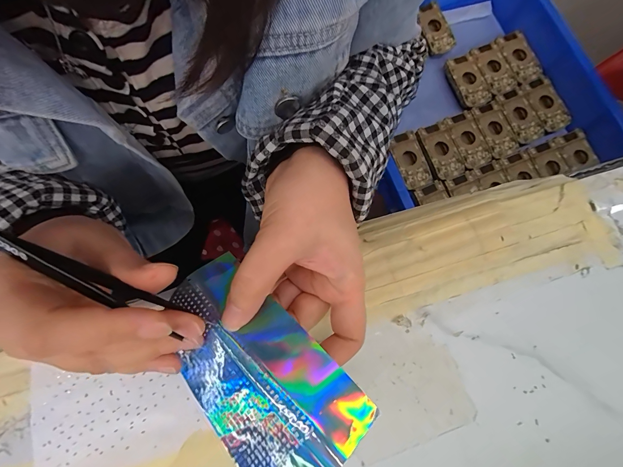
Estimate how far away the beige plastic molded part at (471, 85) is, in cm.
50.8
